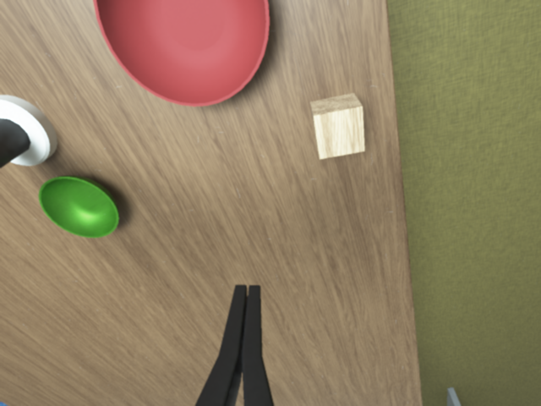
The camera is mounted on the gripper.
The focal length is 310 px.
Prompt: Quick one: depth of the bowl at (x=187, y=45), in cm? Digits only.
Response: 34.0

Prompt: Please tell me the depth of the block at (x=338, y=125) as seen from the camera. [cm] Digits only.
Response: 34.1

Prompt: please estimate depth for the spot at (x=190, y=155)
[cm] Digits only.
Response: 42.3

Prompt: Which one's further back, the spot at (x=92, y=71) or the spot at (x=150, y=183)?
Response: spot at (x=150, y=183)

Prompt: Is the spot at (x=285, y=141) at a shallower depth than the spot at (x=176, y=77)? True or false?
Response: false

Prompt: I'm trying to tell which is farther from the camera, the spot at (x=528, y=45) or the spot at (x=539, y=232).
Response: spot at (x=539, y=232)

